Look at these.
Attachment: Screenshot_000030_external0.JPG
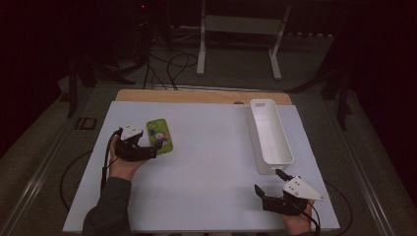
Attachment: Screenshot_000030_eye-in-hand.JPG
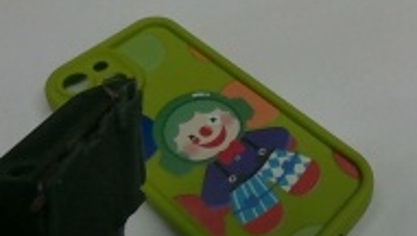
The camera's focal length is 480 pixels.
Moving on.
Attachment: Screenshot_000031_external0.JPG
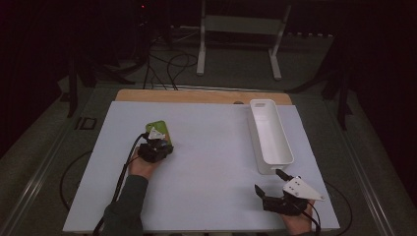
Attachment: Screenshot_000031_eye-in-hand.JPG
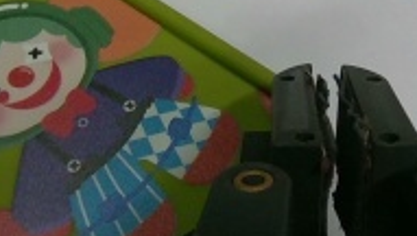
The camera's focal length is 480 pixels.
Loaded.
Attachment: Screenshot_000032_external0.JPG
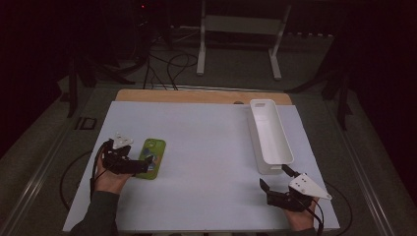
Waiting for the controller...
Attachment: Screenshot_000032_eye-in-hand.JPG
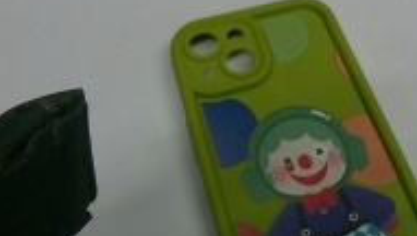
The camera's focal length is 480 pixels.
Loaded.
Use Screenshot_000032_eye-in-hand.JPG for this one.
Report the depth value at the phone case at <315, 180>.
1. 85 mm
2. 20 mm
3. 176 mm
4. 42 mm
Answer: 3. 176 mm
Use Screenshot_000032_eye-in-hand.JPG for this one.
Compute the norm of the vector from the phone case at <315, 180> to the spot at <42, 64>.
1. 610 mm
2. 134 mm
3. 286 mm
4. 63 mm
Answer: 2. 134 mm
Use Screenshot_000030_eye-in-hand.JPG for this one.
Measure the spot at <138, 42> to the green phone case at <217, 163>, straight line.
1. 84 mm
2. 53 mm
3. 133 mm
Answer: 1. 84 mm
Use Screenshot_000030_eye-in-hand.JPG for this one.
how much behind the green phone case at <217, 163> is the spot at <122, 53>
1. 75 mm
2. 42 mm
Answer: 2. 42 mm
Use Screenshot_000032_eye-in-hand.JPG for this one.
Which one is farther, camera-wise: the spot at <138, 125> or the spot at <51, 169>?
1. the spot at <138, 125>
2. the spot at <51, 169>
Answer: 1. the spot at <138, 125>
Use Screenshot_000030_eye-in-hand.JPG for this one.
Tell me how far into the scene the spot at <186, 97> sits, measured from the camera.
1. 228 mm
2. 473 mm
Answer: 1. 228 mm
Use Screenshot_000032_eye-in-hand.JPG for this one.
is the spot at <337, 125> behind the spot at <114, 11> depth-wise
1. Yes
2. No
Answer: 2. No
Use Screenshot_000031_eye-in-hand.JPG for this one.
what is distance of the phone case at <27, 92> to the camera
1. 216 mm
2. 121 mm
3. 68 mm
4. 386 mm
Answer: 2. 121 mm
